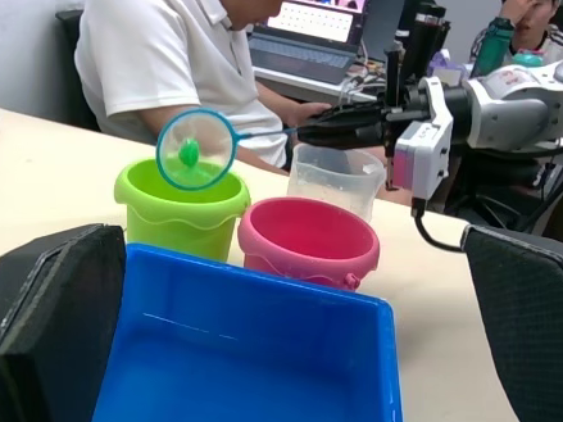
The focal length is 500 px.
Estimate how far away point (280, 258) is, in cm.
34.9
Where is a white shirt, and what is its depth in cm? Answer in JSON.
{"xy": [159, 45], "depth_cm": 80.4}
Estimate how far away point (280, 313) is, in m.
0.34
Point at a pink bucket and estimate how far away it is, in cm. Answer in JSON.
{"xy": [307, 240], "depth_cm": 41.9}
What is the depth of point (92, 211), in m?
0.54
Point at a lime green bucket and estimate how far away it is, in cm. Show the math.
Pixel: (167, 216)
Endpoints: (114, 193), (236, 219)
Size in the image = sqrt((236 - 114)**2 + (219 - 193)**2) = 125 px
True size ~ 9.8 cm
Distance from the camera = focal length * true size / size in the image = 500 * 9.8 / 125 = 39.2 cm
